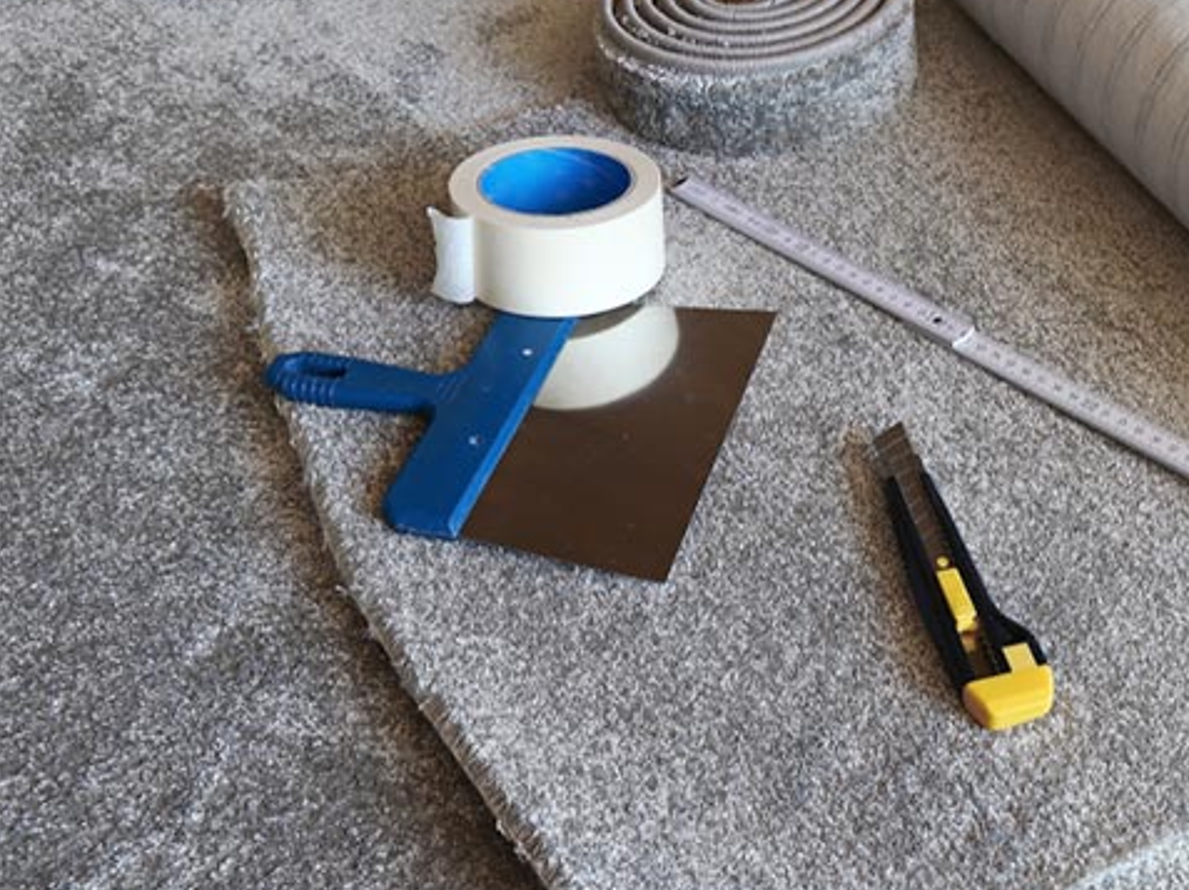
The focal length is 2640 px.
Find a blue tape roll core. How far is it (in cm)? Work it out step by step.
Position in the image: (554, 180)
Opposite edges: (477, 185), (631, 178)
Span in pixels = √((631 - 477)² + (185 - 178)²) = 154 px
True span ≈ 7.8 cm
Depth = focal length × true span / span in pixels = 2640 × 7.8 / 154 = 133.7 cm
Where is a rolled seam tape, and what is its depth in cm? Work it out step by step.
Position in the image: (552, 238)
Opposite edges: (437, 248), (664, 230)
Span in pixels = √((664 - 437)² + (248 - 230)²) = 228 px
True span ≈ 11.1 cm
Depth = focal length × true span / span in pixels = 2640 × 11.1 / 228 = 128.5 cm
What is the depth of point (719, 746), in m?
1.13
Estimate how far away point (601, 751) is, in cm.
112.5
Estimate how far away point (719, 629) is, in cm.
117.4
